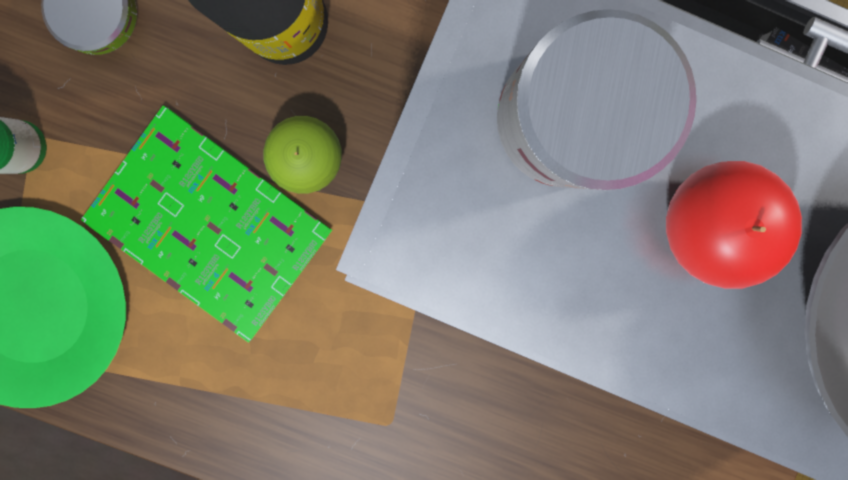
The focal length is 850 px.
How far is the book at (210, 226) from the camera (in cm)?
86.2
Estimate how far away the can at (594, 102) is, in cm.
35.1
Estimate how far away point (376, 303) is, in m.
0.887
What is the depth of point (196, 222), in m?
0.871
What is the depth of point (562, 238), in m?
0.463
